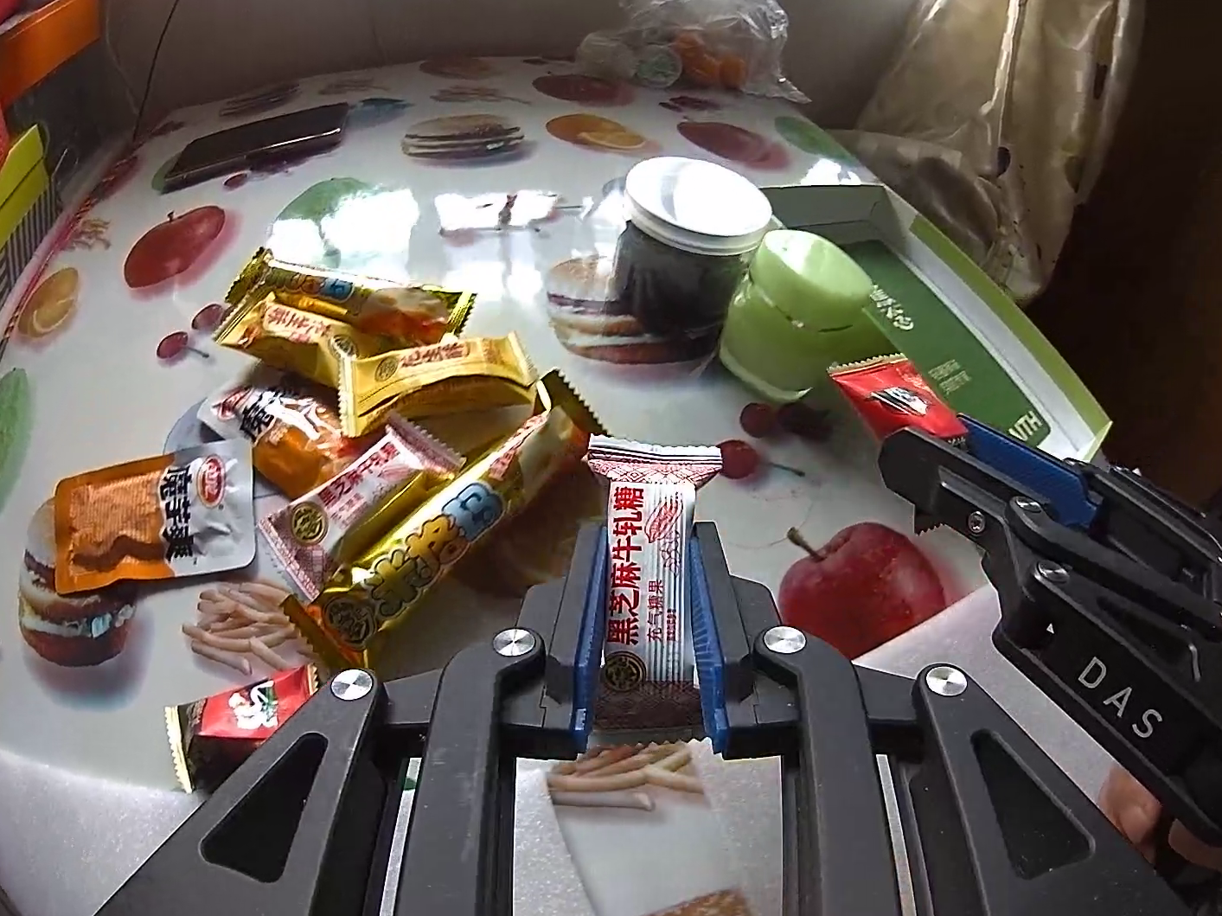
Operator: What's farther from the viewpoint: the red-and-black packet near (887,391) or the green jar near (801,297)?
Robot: the green jar
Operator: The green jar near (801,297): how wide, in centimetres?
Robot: 5.5 cm
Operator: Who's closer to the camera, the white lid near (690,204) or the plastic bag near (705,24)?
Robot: the white lid
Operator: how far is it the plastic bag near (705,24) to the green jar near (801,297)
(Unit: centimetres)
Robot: 40.2 cm
